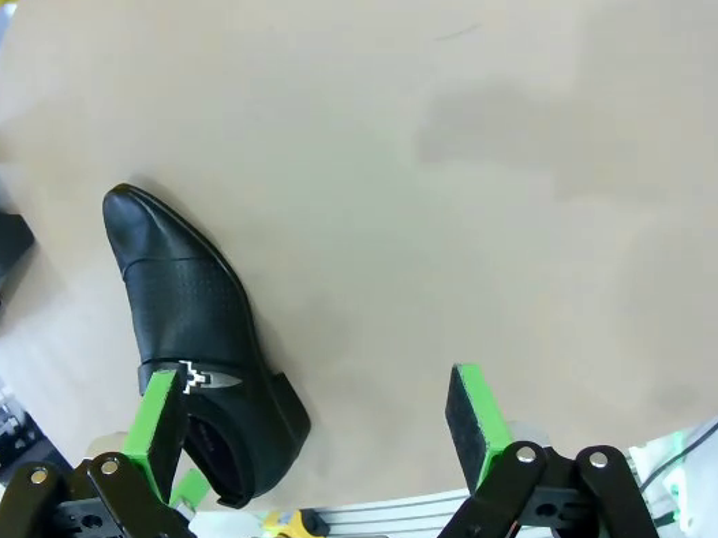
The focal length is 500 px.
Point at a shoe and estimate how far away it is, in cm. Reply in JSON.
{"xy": [187, 296], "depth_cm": 35.9}
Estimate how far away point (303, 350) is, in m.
0.386
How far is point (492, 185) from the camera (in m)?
0.265
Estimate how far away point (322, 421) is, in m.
0.411
